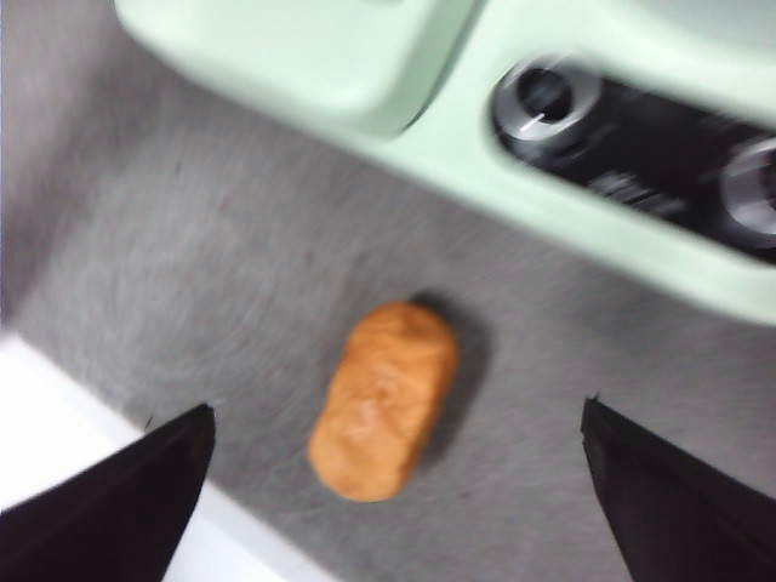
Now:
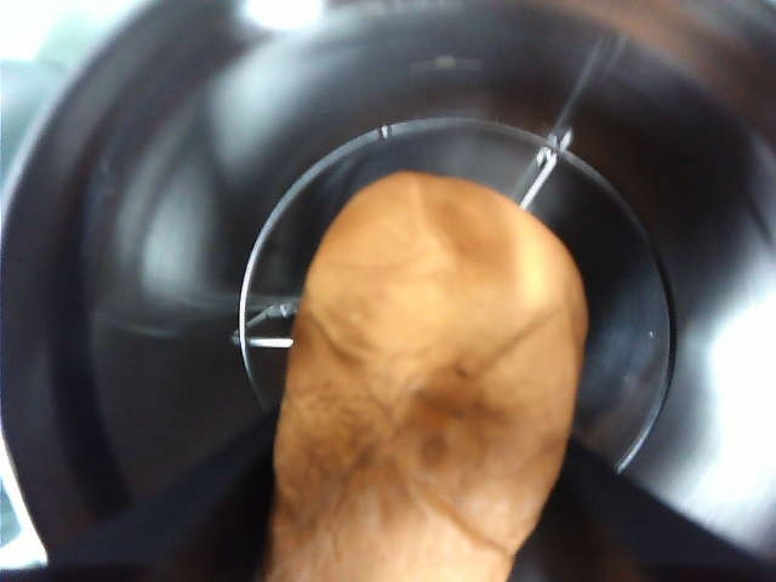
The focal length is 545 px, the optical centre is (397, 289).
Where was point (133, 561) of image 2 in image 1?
on the gripper
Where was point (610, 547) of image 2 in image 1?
on the gripper
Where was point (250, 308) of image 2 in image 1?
out of view
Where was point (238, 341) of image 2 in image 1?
out of view
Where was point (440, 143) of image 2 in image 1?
out of view
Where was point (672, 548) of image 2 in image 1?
on the gripper
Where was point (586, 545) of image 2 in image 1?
on the gripper
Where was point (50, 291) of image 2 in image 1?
out of view
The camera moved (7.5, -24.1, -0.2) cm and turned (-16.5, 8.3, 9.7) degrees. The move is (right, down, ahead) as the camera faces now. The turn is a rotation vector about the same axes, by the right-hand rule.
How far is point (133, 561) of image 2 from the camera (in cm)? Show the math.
Match in image 1: it moves with the camera, so can't triangulate
Estimated depth ≈ 6.9 cm
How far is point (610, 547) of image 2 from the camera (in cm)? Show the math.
Match in image 1: it moves with the camera, so can't triangulate
Estimated depth ≈ 7.9 cm
